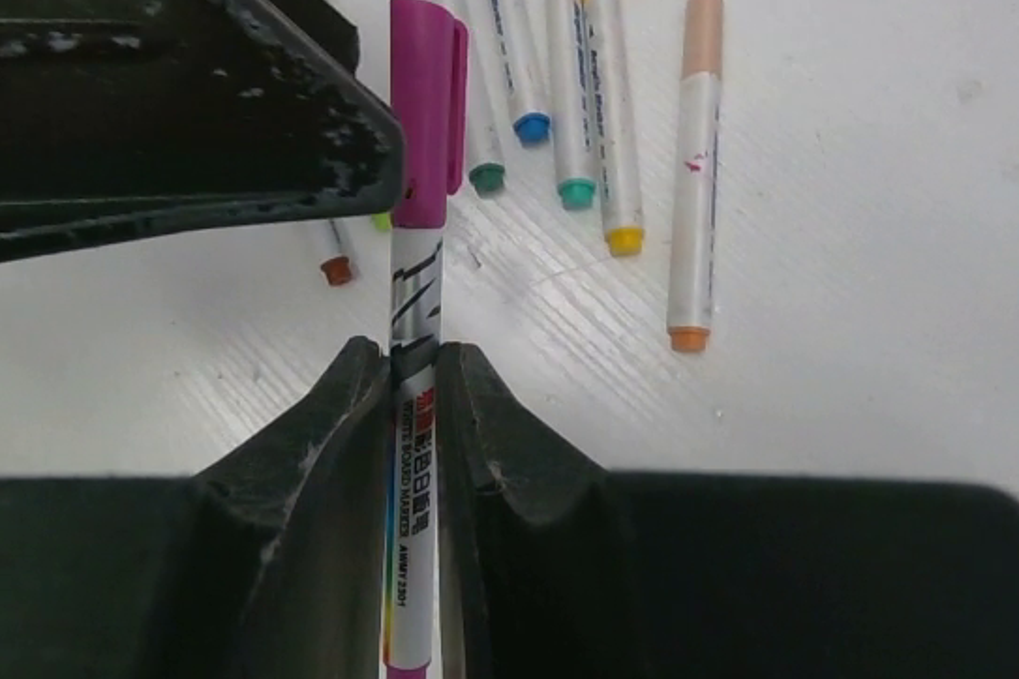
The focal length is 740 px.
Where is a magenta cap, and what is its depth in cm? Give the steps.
Location: (428, 40)
Opposite edges: (429, 2), (429, 227)
Size in pixels = 227 − 2 = 225 px
Real size ≈ 4.0 cm
Distance from the camera = focal length × real size / size in pixels = 740 × 4.0 / 225 = 13.2 cm
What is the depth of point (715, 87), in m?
0.24
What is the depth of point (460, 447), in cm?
9.0
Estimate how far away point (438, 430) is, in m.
0.14
